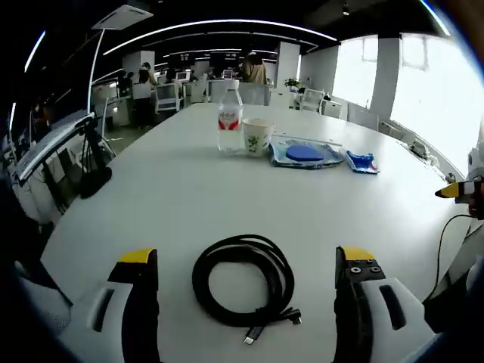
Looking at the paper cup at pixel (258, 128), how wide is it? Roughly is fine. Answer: 6cm
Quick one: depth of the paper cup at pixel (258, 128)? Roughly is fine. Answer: 33cm
